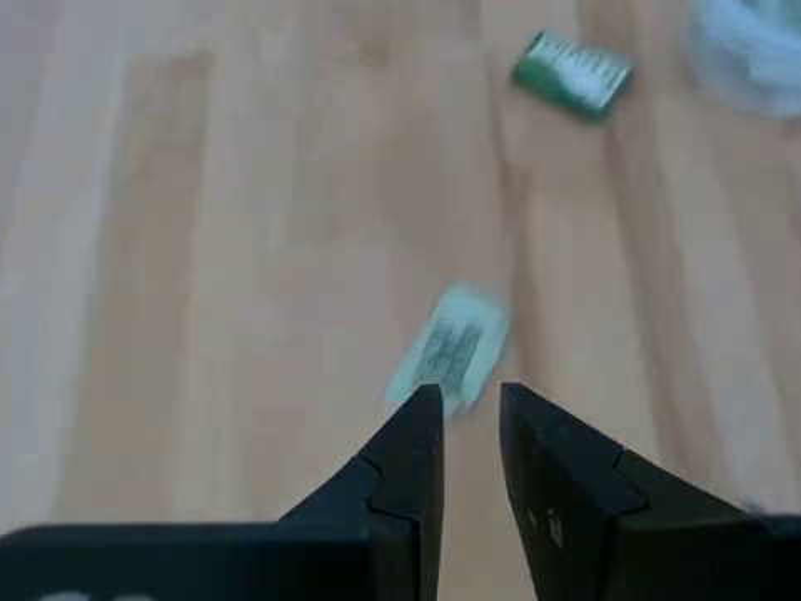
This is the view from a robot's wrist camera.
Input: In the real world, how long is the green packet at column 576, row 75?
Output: 4.8cm
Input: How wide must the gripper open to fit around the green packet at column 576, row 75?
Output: 3.1cm
